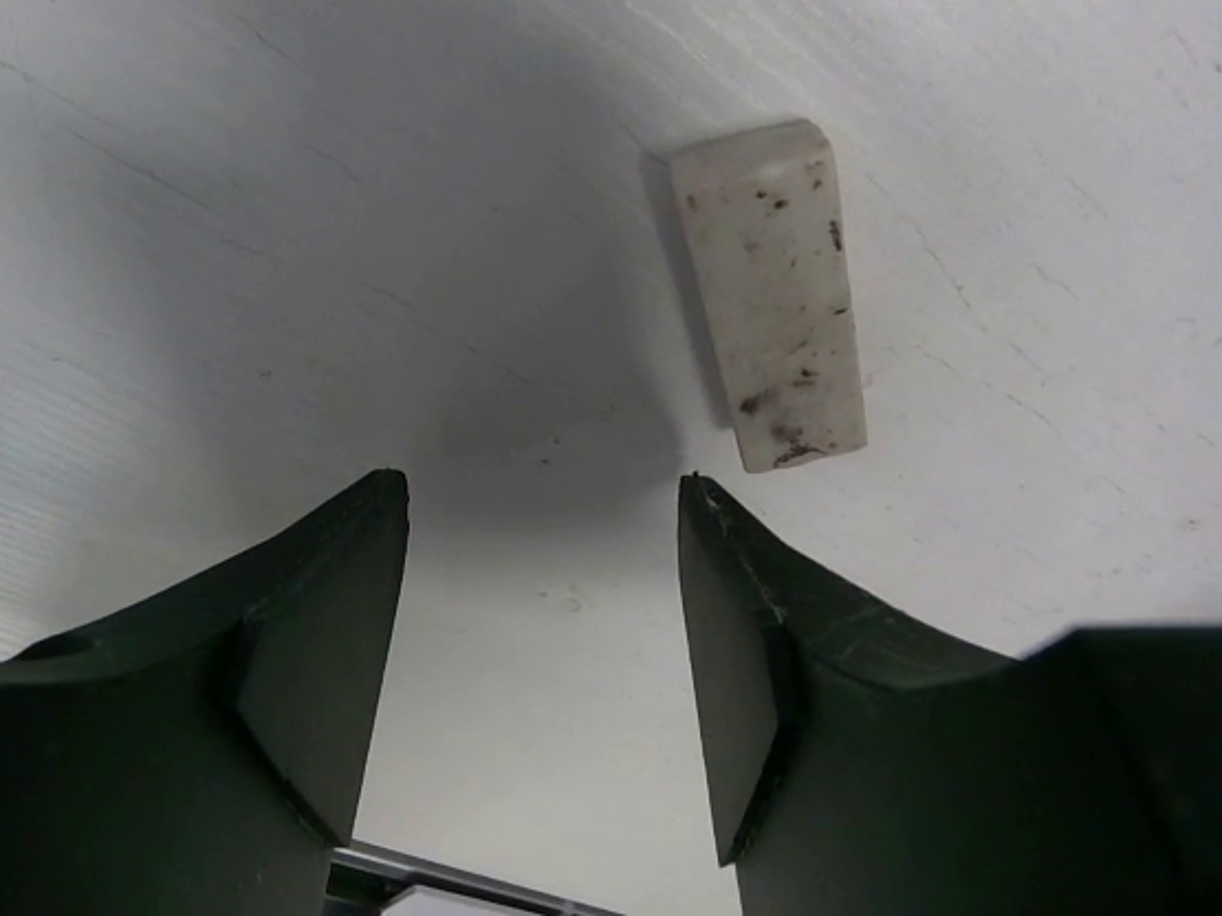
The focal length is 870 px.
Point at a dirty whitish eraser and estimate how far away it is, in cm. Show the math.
Pixel: (758, 194)
Edge pixels: (704, 314), (848, 280)
Size in pixels = sqrt((848 - 704)^2 + (314 - 280)^2) = 148 px
Actual size: about 2.0 cm
Depth = focal length * actual size / size in pixels = 870 * 2.0 / 148 = 11.8 cm
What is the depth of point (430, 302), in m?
0.135
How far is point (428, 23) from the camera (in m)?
0.108
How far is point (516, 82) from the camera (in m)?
0.112
